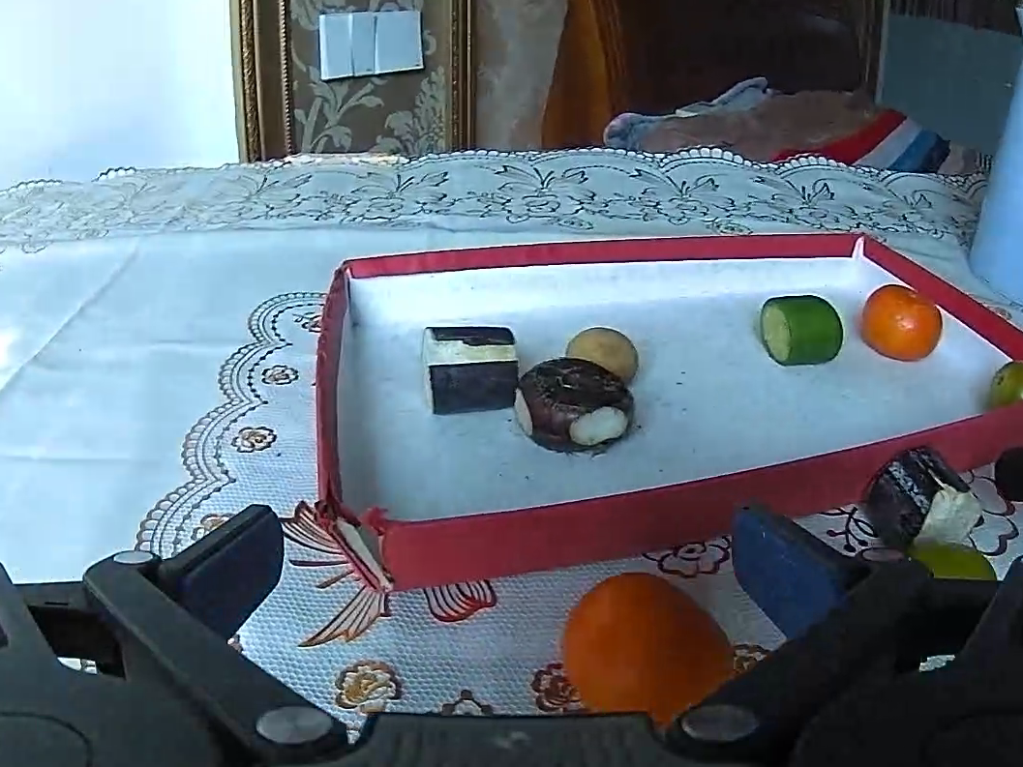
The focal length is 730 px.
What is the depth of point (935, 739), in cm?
5.1
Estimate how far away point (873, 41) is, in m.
2.985
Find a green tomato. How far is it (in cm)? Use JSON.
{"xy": [1018, 384], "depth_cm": 26.7}
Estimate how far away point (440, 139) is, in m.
1.109
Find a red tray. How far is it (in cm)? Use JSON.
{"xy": [615, 527], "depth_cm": 20.6}
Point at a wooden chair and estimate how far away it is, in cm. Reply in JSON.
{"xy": [692, 24], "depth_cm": 145.9}
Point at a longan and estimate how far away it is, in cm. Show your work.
Location: (605, 353)
Opposite edges: (575, 336), (638, 364)
Size in the image = √((638 - 575)² + (364 - 336)²) = 69 px
True size ≈ 3.0 cm
Depth = focal length · true size / size in the image = 730 · 3.0 / 69 = 31.7 cm
